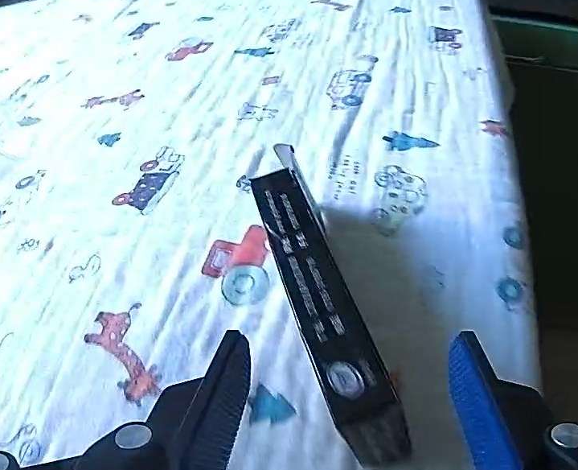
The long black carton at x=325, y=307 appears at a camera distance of 148 mm.
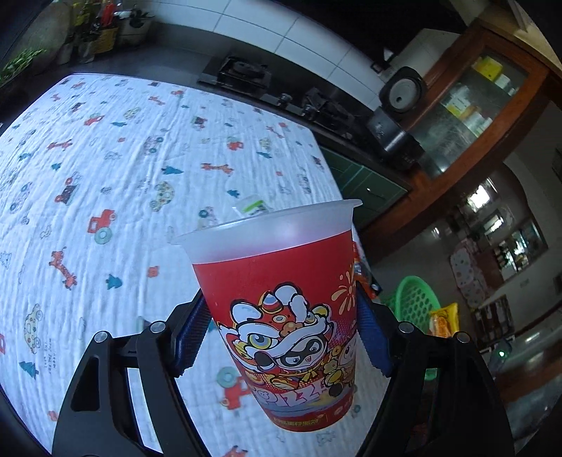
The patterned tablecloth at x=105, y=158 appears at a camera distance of 220 mm.
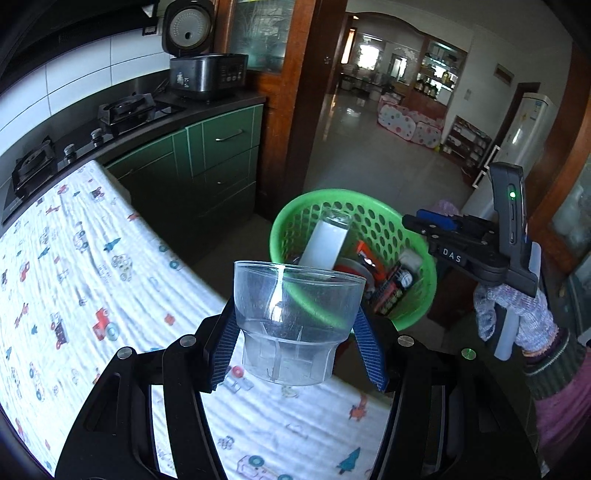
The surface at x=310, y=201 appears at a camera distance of 394 mm.
